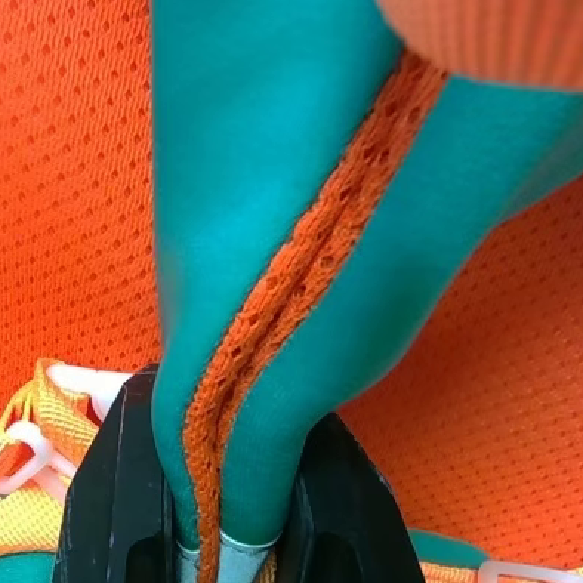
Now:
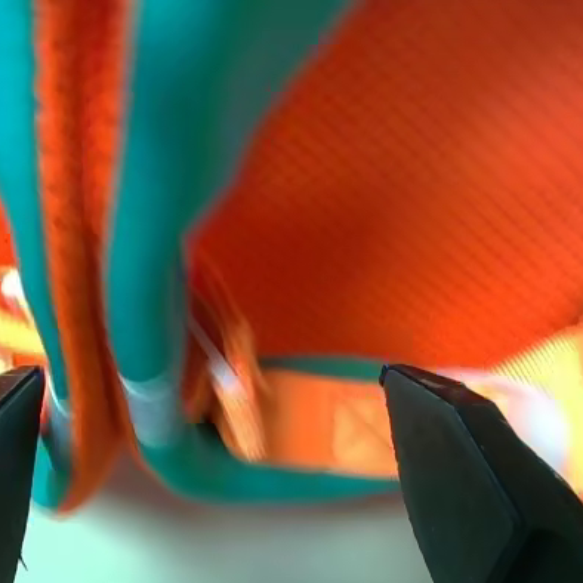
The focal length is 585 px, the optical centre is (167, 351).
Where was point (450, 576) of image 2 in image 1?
on the gripper
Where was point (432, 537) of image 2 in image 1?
on the gripper
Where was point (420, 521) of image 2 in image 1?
on the gripper
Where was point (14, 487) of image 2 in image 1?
on the gripper
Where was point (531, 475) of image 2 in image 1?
on the gripper
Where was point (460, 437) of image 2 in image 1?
on the gripper
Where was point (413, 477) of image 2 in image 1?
on the gripper
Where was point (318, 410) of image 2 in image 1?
out of view
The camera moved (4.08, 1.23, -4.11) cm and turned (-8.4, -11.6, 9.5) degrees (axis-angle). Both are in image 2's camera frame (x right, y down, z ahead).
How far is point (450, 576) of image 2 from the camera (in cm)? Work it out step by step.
Match in image 1: it moves with the camera, so can't triangulate
Depth ≈ 9.4 cm
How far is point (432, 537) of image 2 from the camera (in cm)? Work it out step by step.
Match in image 1: it moves with the camera, so can't triangulate
Depth ≈ 10.1 cm
